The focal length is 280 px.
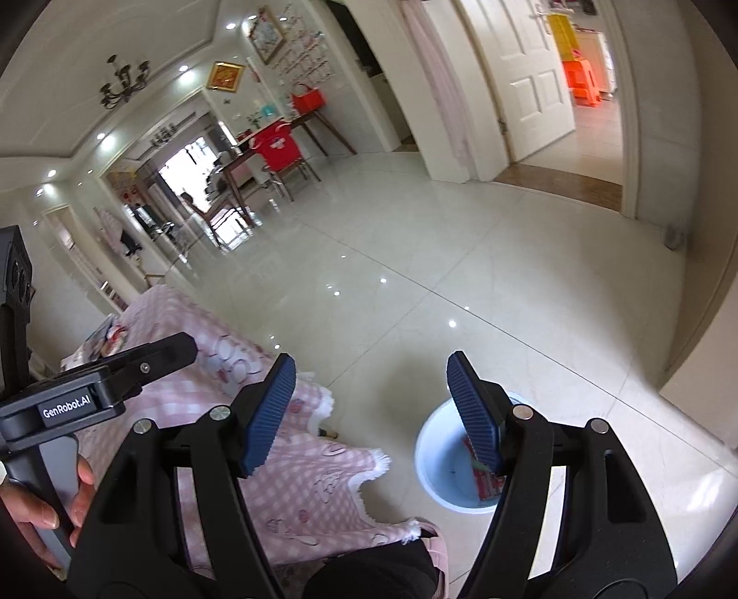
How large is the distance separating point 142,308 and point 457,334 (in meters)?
0.875

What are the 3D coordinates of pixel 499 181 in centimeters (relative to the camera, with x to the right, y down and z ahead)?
(73.8, -59.3, 144.9)

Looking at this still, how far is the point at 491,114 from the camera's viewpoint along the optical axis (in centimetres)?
129.0

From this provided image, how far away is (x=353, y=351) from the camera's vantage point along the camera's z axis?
105.8cm

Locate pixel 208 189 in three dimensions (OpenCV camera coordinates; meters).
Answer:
(-3.098, -1.820, 4.603)

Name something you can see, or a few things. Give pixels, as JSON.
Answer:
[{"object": "small black label", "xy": [65, 407]}]

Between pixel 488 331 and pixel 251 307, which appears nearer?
pixel 488 331

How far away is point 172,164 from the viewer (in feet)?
13.486

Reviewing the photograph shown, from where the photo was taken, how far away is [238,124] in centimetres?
360.8

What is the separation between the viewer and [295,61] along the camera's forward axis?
2388 mm

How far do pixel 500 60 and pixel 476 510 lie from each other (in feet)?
6.214

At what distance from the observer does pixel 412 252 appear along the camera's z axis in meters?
1.335

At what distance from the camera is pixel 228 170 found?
248.6 centimetres

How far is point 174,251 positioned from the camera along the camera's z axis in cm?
405.3

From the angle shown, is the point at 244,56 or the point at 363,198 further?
the point at 244,56

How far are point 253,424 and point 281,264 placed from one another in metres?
1.880

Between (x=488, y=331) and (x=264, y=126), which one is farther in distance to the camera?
(x=264, y=126)

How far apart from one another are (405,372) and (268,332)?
2.618 ft
